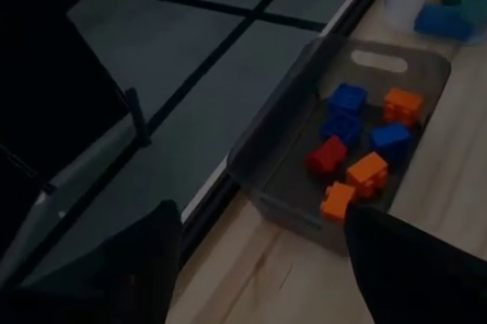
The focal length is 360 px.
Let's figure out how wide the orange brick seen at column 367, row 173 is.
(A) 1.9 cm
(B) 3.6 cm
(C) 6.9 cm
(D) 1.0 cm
(B)
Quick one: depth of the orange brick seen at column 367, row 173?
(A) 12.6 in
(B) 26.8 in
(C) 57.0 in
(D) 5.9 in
(A)
